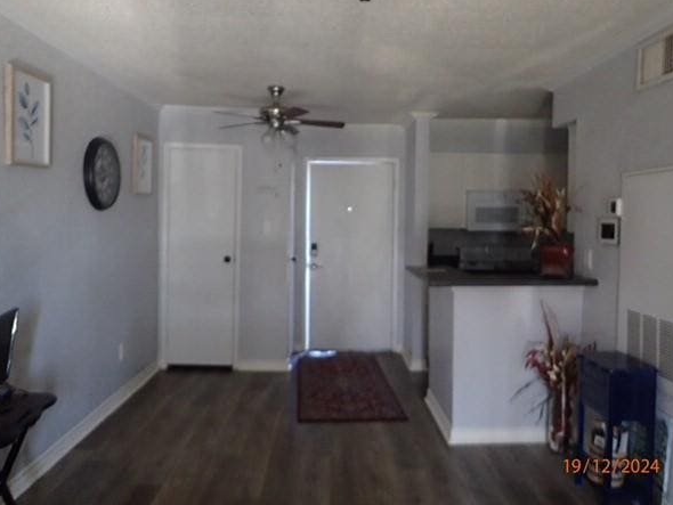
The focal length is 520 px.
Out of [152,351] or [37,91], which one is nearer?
[37,91]

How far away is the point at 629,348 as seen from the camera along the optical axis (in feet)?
8.94

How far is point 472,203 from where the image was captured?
16.3 feet

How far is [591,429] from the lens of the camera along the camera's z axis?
2.83 m

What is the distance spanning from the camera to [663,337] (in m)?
2.44

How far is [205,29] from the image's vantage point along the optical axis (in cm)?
260

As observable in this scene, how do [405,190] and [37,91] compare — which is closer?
[37,91]

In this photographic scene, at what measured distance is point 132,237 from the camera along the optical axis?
401 centimetres

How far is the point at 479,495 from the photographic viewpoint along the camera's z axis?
2.65 m

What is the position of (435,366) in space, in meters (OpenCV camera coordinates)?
(0.70, 0.80, 3.70)

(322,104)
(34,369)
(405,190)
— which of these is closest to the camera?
(34,369)

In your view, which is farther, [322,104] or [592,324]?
[322,104]

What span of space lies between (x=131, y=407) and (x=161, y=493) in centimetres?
129

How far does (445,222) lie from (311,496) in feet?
10.1

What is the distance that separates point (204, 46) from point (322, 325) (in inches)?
123

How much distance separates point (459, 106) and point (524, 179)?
121 centimetres

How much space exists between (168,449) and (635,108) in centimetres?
320

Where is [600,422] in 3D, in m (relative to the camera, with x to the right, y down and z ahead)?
(1.35, 0.87, 2.68)

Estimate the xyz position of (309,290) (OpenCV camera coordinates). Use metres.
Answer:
(-0.27, 0.38, 5.28)

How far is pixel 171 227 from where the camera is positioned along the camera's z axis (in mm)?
4677

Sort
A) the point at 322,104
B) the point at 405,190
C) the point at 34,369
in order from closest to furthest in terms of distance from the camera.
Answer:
1. the point at 34,369
2. the point at 322,104
3. the point at 405,190

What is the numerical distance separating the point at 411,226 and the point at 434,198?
0.43 m

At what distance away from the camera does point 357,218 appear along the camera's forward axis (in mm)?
5259
